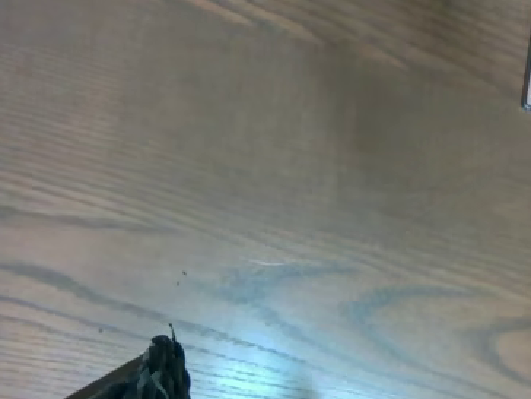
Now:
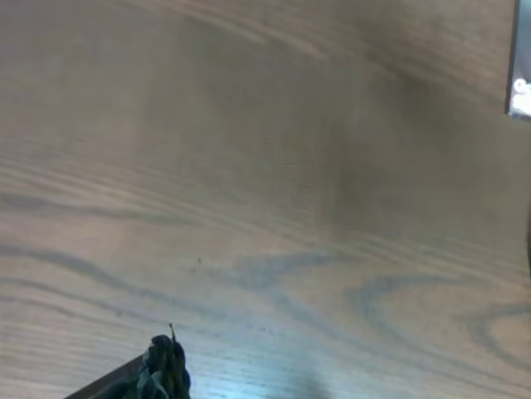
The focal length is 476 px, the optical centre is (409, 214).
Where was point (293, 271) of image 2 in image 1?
[285, 283]
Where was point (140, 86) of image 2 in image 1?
[113, 79]
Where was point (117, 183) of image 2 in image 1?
[92, 189]
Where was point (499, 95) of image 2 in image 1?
[516, 84]
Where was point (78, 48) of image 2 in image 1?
[41, 35]
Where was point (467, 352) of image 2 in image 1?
[469, 369]
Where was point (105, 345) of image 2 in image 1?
[88, 362]
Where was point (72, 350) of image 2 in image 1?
[53, 367]
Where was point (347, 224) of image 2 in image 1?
[343, 232]
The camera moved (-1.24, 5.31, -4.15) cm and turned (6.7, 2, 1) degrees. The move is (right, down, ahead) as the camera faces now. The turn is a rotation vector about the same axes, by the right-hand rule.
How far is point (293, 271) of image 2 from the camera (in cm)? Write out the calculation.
Same point in image 1: (285, 283)
Lens distortion: small
With the camera's turn undone = (285, 283) rotated by (-6.7, -2, -1) degrees = (266, 344)
Disparity in y = 344 - 271 = 73 px
Pixels from centre = 344 - 214 = 130 px
Depth = (focal length * move down - pixels from centre * move ahead) / disparity = (476 * 5.31 - 130 * (-4.15)) / 73 = (2527.56 - (-539.5)) / 73 = 3067.06 / 73 = 42.0 cm
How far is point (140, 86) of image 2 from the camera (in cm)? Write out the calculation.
Same point in image 1: (113, 79)
Lens distortion: small
With the camera's turn undone = (113, 79) rotated by (-6.7, -2, -1) degrees = (96, 140)
Disparity in y = 140 - 86 = 54 px
Pixels from centre = 140 - 214 = -74 px
Depth = (focal length * move down - pixels from centre * move ahead) / disparity = (476 * 5.31 - (-74) * (-4.15)) / 54 = (2527.56 - 307.1) / 54 = 2220.46 / 54 = 41.1 cm
